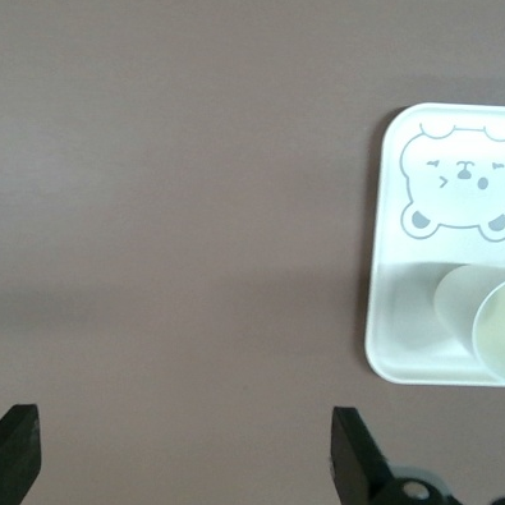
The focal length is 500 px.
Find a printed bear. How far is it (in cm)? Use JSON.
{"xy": [463, 173], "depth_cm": 38.5}
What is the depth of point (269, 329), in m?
0.406
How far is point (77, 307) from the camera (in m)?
0.404
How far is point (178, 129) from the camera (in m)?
0.383
